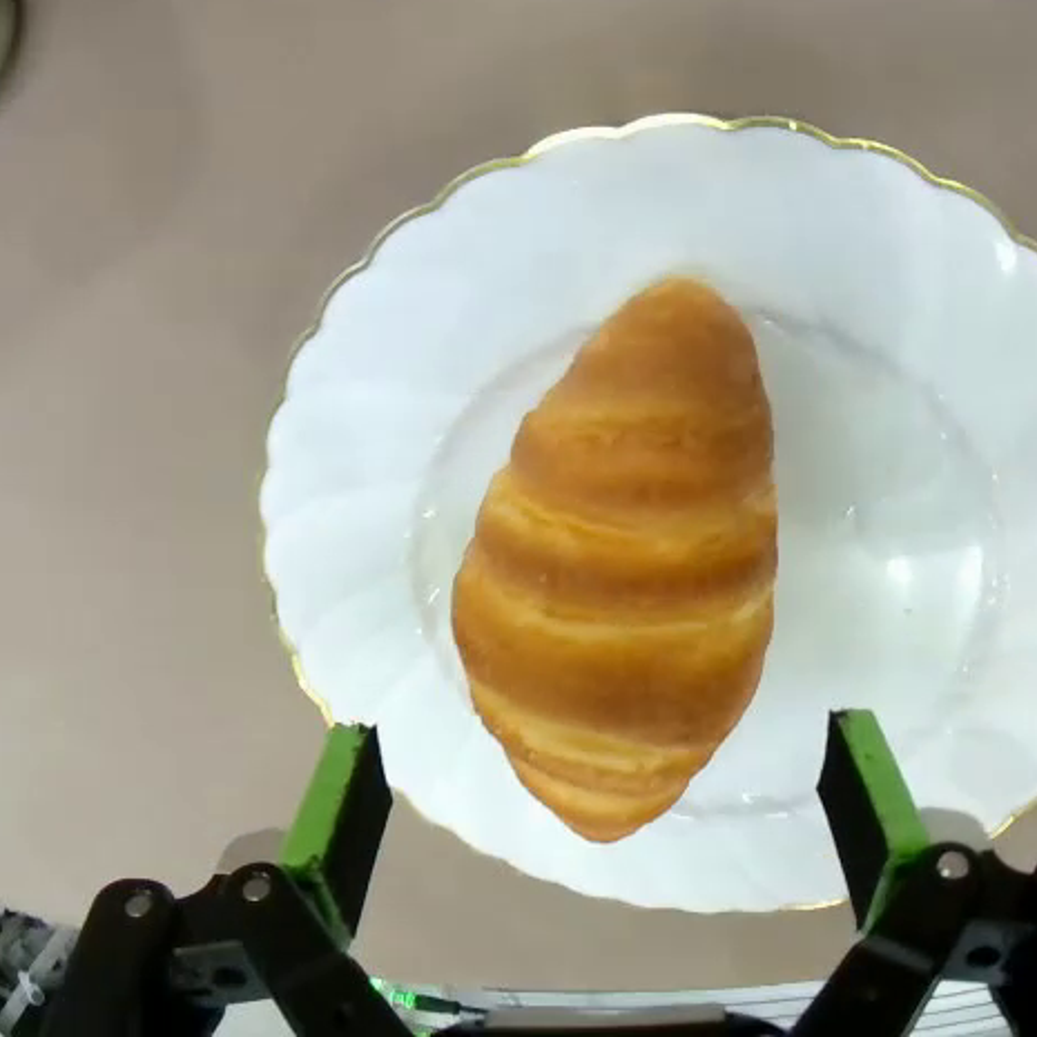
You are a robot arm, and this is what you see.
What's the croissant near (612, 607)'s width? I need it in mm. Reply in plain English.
The span of the croissant near (612, 607) from edge to edge is 63 millimeters.
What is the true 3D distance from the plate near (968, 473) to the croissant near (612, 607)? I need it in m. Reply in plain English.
Measured in 3D, the distance from the plate near (968, 473) to the croissant near (612, 607) is 0.081 meters.
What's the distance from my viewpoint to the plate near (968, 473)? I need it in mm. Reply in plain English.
The z-distance from the camera to the plate near (968, 473) is 154 millimeters.
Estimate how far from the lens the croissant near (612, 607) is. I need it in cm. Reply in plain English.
In camera coordinates, the croissant near (612, 607) has a depth of 14.8 centimeters.
